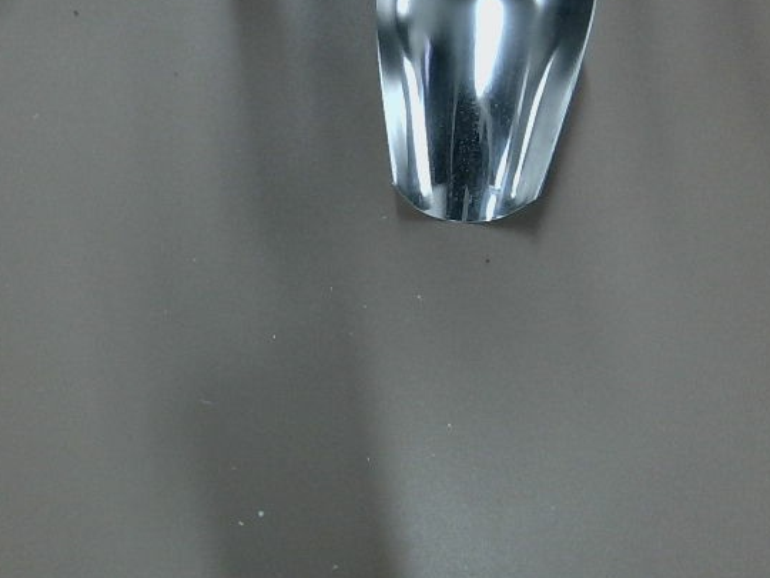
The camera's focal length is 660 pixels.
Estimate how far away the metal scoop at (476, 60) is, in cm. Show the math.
True size ≈ 9.0 cm
Endpoints: (380, 60), (581, 60)
Size in pixels = 581 - 380 = 201 px
Distance from the camera = focal length × true size / size in pixels = 660 × 9.0 / 201 = 29.6 cm
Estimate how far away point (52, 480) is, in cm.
33.7
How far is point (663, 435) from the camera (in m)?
0.312
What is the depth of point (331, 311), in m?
0.330
